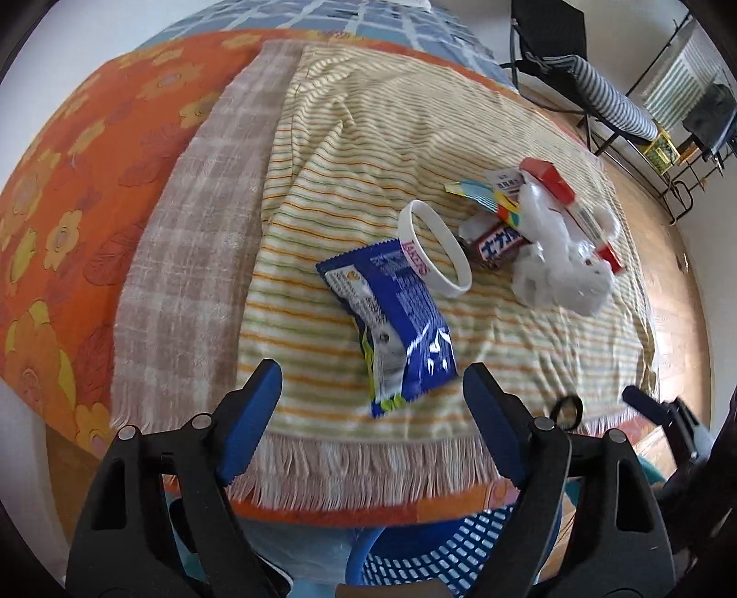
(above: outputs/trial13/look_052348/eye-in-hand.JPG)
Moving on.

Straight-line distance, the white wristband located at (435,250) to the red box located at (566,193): 133 millimeters.
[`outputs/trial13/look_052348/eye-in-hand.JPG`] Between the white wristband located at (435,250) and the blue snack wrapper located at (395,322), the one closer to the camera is the blue snack wrapper.
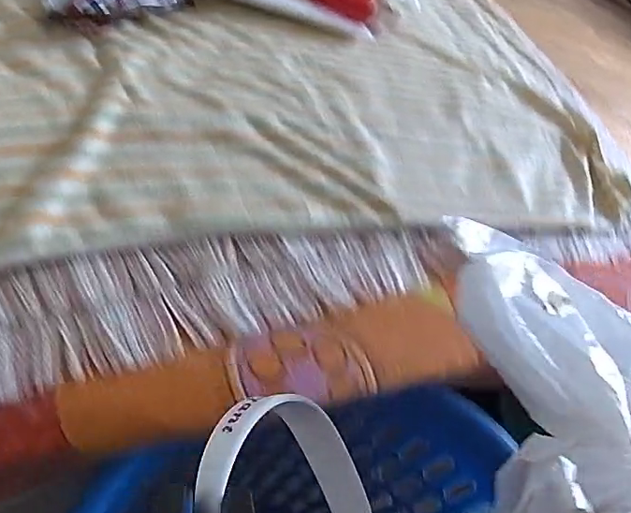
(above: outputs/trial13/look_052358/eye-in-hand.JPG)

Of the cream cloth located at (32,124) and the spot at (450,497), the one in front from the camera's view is the cream cloth located at (32,124).
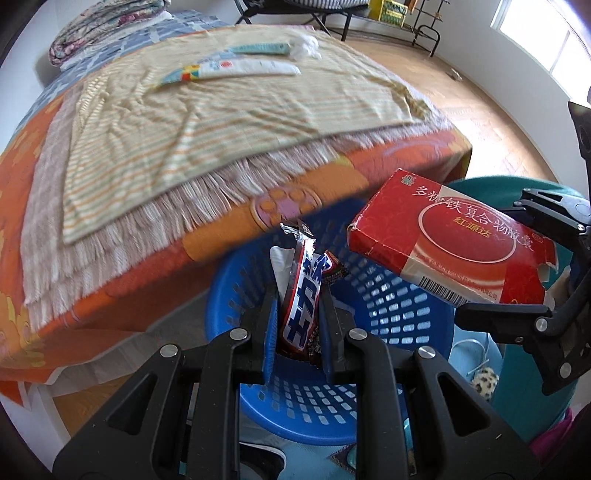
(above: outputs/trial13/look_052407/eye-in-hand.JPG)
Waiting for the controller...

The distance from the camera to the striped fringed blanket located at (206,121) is 189 millimeters.
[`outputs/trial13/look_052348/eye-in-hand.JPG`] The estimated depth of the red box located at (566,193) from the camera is 191 millimeters.
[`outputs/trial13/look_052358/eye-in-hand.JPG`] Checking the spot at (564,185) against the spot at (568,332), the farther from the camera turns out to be the spot at (564,185).
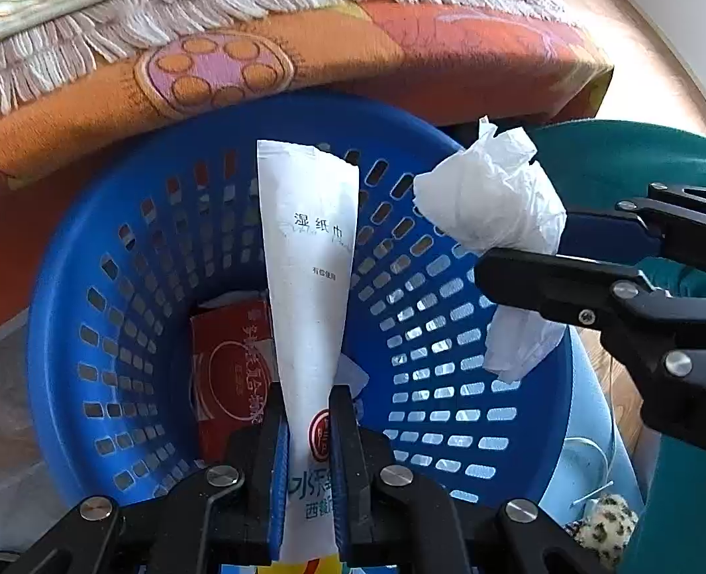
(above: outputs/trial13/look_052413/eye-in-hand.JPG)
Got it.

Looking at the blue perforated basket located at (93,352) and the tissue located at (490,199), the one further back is the blue perforated basket.
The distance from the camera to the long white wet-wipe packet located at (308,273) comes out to 119 millimeters.
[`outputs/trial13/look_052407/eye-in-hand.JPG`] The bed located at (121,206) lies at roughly 144 millimeters from the camera.
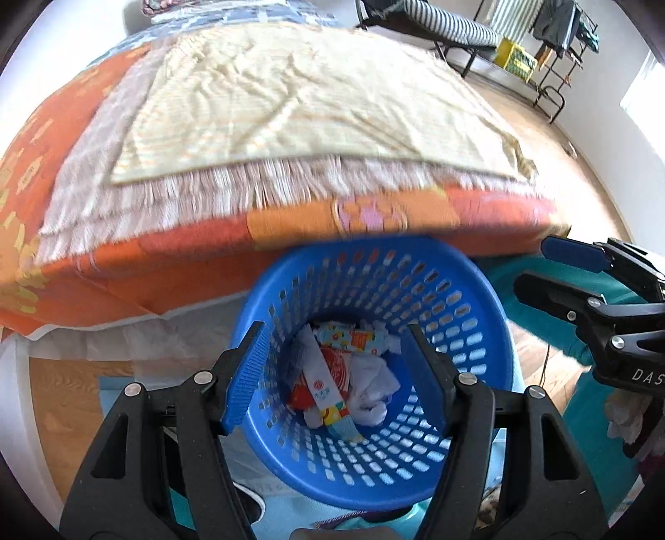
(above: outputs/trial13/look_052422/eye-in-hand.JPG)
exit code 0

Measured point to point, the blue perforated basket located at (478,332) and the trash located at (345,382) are 199 millimeters apart.
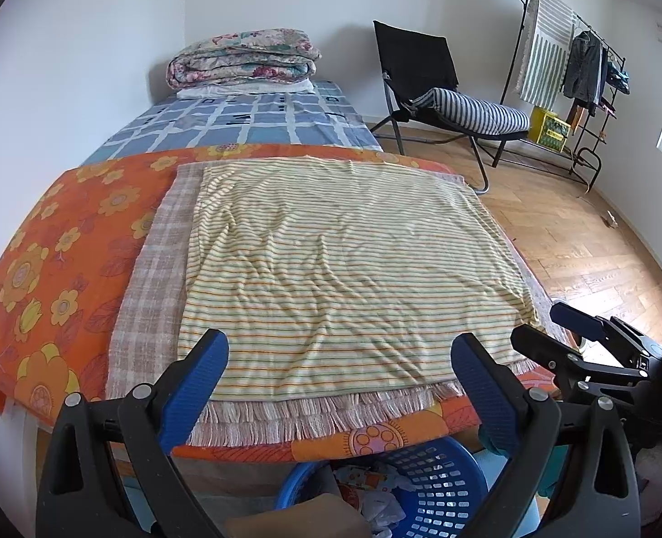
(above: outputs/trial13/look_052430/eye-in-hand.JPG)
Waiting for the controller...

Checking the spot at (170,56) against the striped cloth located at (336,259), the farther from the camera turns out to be the spot at (170,56).
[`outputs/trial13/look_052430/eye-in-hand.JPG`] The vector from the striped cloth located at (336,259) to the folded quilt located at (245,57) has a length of 1190 millimeters.
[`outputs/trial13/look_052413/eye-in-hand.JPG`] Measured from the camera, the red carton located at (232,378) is 324 millimeters away.
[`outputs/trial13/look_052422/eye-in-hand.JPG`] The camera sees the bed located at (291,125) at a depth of 188 millimeters.
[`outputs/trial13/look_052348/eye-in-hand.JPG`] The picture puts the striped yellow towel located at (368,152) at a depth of 216 millimeters.
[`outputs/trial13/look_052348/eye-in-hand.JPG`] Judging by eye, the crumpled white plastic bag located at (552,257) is 172 millimeters from the camera.
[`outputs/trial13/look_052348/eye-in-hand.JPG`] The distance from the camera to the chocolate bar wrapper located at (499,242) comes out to 202 millimeters.
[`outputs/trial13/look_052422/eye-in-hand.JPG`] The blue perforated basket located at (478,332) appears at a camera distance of 234 millimeters.
